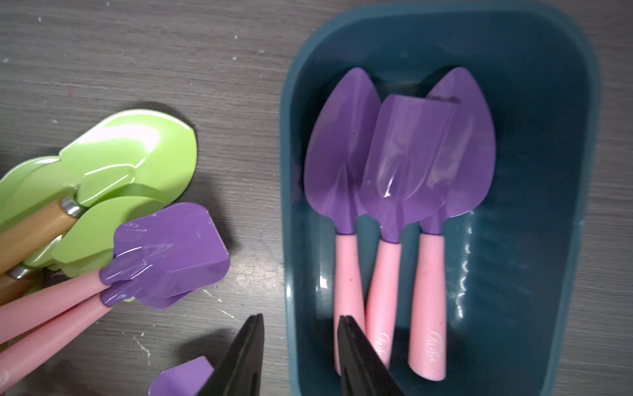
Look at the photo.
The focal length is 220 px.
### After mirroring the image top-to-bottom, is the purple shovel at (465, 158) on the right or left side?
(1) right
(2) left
(1)

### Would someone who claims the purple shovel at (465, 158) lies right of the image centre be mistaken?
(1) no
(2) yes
(1)

